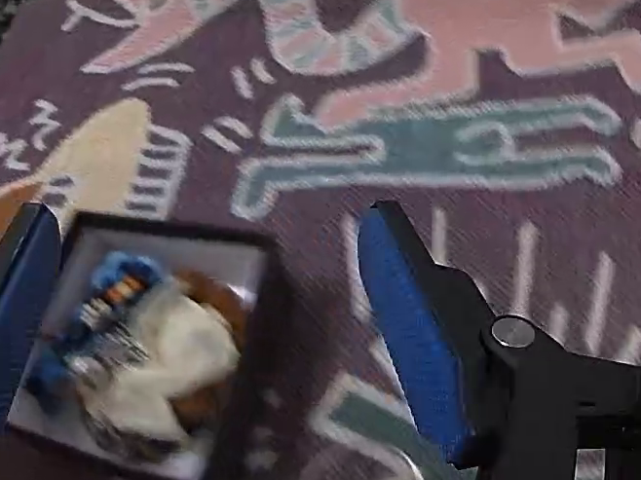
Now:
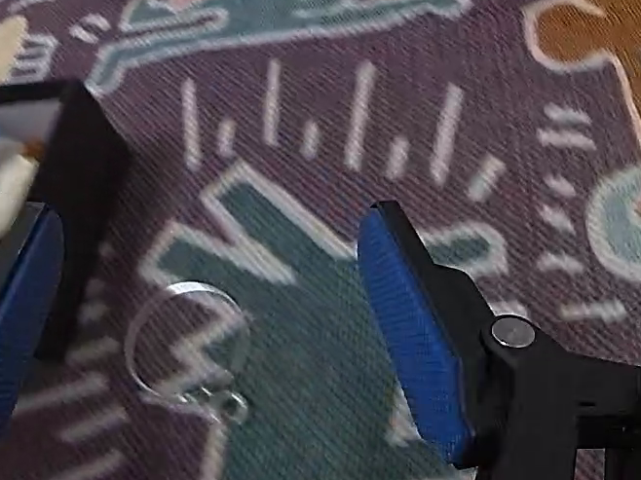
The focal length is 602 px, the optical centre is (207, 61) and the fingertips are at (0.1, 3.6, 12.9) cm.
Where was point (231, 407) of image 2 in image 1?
out of view
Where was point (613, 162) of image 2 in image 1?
out of view
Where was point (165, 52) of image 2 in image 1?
[320, 179]
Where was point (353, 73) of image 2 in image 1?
[516, 233]
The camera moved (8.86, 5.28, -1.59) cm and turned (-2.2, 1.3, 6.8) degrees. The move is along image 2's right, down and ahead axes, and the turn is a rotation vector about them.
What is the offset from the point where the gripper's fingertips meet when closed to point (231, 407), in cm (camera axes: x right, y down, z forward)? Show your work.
Match in image 1: out of view, so can't triangulate
Depth ≈ 19.4 cm
Right of the camera ≈ 0.9 cm
Down from the camera ≈ 12.6 cm
Offset = (right, down, depth) − fingertips = (0.9, 12.6, 19.4) − (0.1, 3.6, 12.9) = (0.8, 9.0, 6.5) cm
Is that point where the fingertips would close? no
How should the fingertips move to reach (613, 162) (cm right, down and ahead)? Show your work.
Match in image 1: out of view, so can't triangulate
Depth ≈ 20.5 cm
Right of the camera ≈ 16.8 cm
Down from the camera ≈ 4.1 cm
Offset = (right, down, depth) − fingertips = (16.8, 4.1, 20.5) − (0.1, 3.6, 12.9) = (16.7, 0.5, 7.6) cm
Is that point where the fingertips would close? no
